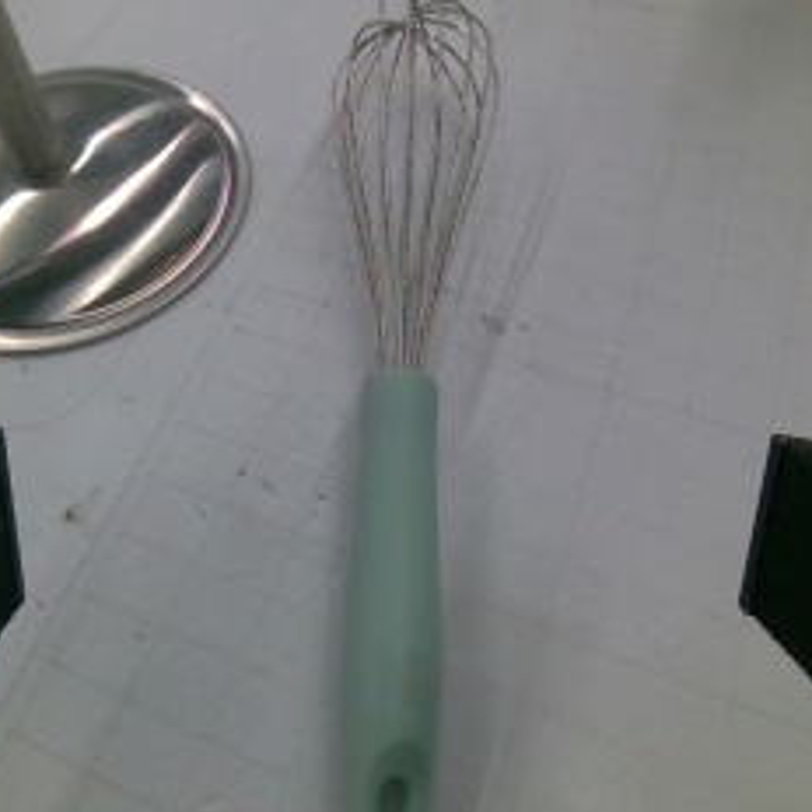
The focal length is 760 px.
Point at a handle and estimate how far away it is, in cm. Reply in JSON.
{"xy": [397, 509], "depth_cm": 19.9}
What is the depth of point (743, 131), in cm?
28.6
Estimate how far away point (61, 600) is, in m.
0.22
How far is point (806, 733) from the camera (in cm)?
18.6
